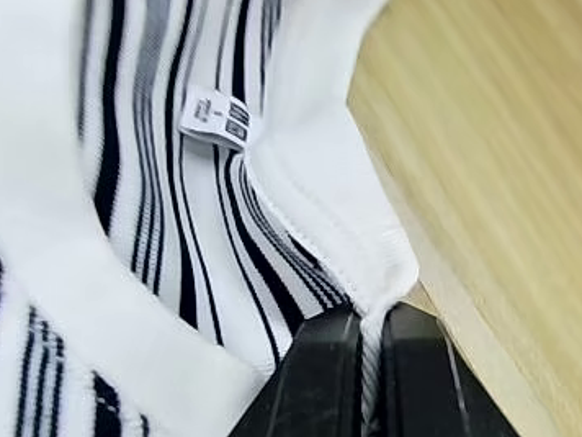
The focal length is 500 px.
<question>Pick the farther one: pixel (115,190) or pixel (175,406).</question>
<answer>Pixel (115,190)</answer>
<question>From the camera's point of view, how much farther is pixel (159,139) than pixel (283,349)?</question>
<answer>Around 2.7 cm</answer>
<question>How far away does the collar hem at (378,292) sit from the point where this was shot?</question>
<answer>Around 9.6 cm</answer>
